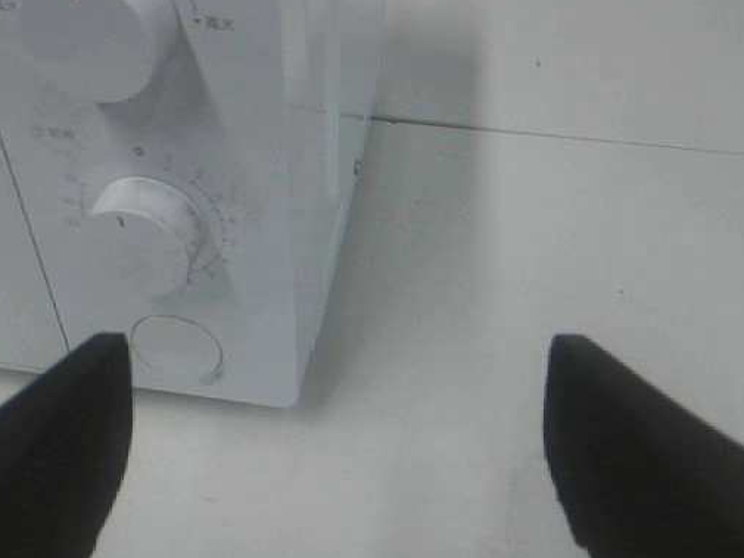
Camera view: the button at (180, 351) left or right of the gripper? Answer: left
Estimate how much forward motion is left before the fingertips come level with the button at (180, 351). No need to be exact. Answer: 6 in
